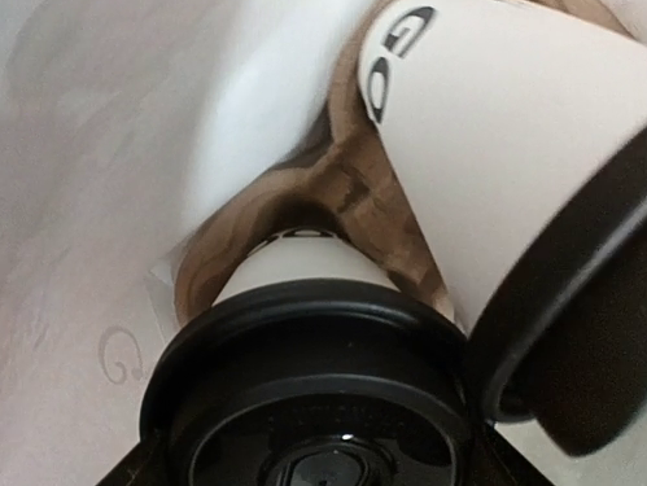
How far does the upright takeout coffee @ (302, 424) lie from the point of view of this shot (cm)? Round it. 8
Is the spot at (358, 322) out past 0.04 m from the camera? Yes.
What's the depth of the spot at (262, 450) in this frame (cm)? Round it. 8
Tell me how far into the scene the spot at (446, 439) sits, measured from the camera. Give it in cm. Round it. 8
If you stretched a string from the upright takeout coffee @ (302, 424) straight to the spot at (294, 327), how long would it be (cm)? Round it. 2
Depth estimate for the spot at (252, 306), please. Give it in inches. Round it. 3
